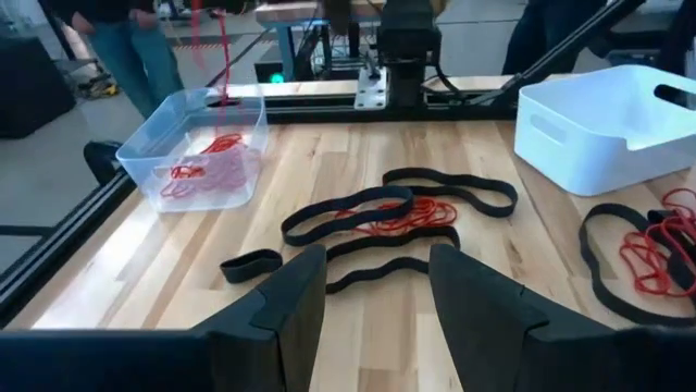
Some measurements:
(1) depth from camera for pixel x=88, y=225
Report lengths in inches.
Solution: I'd say 15.7 in.
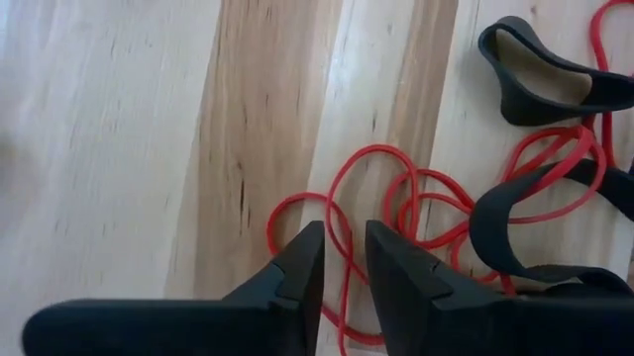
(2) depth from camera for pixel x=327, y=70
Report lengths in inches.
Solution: I'd say 4.7 in.
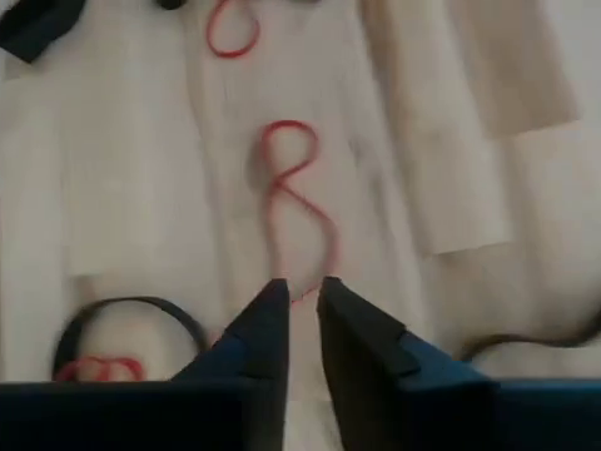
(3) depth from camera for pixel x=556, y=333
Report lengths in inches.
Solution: I'd say 7.3 in.
